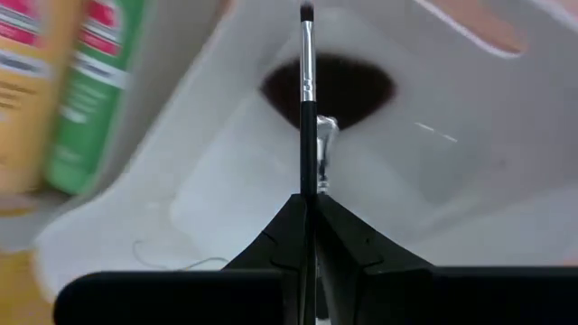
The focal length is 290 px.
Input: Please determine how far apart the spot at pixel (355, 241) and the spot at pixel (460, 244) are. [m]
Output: 0.115 m
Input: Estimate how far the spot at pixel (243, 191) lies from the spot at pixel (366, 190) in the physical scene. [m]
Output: 0.074 m
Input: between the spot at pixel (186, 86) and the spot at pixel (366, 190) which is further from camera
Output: the spot at pixel (366, 190)
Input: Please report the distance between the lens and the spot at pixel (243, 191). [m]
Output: 0.184 m
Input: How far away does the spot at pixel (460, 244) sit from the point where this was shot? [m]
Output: 0.155 m
